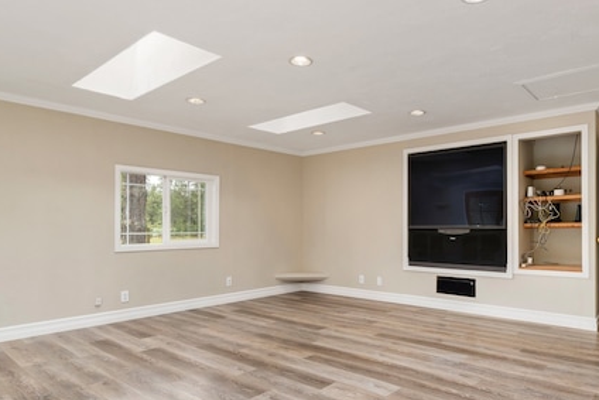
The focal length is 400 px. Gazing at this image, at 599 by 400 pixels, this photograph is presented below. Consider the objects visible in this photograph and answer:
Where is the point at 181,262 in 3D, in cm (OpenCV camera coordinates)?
(-156, 85, 566)

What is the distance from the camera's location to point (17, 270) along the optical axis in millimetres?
4423

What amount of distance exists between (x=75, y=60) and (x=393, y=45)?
253cm

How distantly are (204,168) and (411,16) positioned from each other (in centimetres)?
405

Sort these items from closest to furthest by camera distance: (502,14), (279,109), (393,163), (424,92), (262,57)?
1. (502,14)
2. (262,57)
3. (424,92)
4. (279,109)
5. (393,163)

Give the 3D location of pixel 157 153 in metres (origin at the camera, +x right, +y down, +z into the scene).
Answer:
(-1.81, -0.60, 5.53)

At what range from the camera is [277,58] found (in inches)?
130

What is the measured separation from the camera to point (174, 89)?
13.7 ft

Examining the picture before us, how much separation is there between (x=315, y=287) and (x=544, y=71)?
4854mm

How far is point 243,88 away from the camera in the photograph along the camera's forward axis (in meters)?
4.04

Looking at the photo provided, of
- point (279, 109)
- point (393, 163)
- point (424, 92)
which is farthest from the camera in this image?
point (393, 163)

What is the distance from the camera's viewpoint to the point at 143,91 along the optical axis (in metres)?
4.30

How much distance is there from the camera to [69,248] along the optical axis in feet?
15.6

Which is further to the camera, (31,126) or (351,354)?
(31,126)

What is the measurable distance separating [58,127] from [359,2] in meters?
3.83

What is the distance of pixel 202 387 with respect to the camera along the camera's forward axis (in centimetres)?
290

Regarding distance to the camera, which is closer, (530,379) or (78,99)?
(530,379)

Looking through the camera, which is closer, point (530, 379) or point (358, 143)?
point (530, 379)

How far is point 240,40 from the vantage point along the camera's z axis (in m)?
3.00

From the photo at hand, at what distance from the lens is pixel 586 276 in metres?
4.04

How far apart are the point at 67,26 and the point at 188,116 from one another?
2.26 meters

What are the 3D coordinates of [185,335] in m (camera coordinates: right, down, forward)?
(-1.15, 1.41, 4.32)

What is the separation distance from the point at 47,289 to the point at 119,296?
2.44 feet
